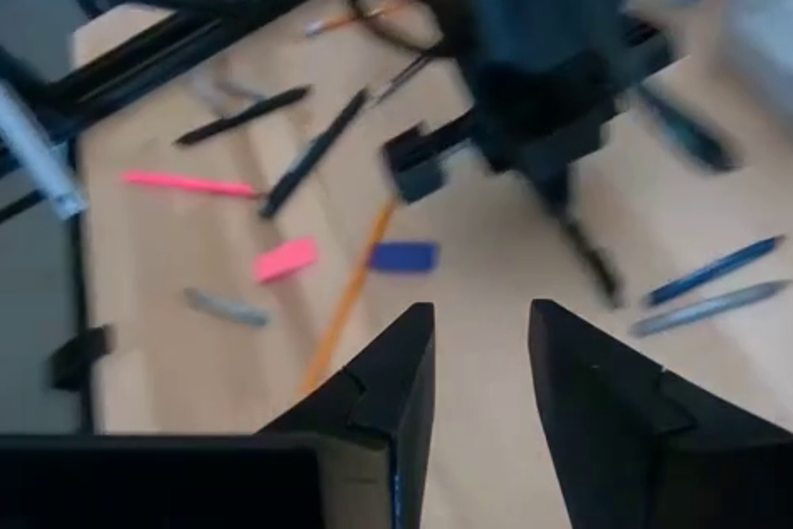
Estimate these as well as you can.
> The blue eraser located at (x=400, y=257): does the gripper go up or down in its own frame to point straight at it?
down
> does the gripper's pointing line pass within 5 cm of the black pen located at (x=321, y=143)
no
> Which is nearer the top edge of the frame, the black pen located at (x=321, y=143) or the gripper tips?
the black pen located at (x=321, y=143)
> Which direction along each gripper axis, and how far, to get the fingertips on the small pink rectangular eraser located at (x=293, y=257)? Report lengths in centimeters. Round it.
12 cm left, then 11 cm down, then 29 cm forward
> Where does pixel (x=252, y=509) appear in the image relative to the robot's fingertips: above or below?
below
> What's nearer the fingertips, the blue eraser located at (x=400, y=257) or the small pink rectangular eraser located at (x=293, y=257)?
the blue eraser
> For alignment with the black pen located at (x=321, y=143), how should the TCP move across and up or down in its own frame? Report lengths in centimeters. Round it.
10 cm left, then 4 cm down
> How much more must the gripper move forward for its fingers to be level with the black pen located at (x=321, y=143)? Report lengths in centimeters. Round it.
37 cm
